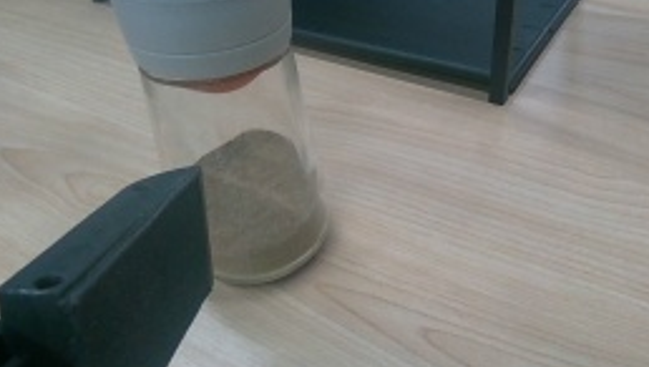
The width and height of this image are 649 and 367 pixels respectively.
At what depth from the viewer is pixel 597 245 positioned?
0.896 feet

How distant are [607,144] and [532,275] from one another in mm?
131

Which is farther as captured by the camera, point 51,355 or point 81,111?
point 81,111

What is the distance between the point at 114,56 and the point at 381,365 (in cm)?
37.0

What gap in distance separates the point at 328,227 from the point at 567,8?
0.342m

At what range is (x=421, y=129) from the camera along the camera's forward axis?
360 mm

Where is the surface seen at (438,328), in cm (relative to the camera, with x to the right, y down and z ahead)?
(5.2, 6.5, 24.4)

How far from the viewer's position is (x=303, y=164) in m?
0.255

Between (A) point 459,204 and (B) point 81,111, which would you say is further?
(B) point 81,111

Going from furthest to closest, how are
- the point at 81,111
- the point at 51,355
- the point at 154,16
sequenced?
the point at 81,111 > the point at 154,16 > the point at 51,355

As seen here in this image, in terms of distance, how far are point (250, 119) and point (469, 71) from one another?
232mm

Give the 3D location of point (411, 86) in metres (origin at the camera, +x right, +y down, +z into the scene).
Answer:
(0.066, -0.074, 0.408)

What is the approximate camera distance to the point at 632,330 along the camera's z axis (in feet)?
0.767

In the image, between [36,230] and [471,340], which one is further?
[36,230]

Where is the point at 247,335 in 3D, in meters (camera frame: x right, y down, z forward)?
(-0.032, 0.066, 0.250)

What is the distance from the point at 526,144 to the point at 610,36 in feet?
0.658

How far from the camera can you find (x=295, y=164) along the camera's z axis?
0.812 ft

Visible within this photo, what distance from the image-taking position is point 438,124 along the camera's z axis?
36.3cm

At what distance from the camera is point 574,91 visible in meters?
0.391

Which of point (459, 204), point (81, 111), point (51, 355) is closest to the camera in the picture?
point (51, 355)

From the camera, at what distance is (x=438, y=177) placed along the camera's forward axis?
0.322 m

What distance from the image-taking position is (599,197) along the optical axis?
0.300m

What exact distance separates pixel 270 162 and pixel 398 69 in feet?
0.748
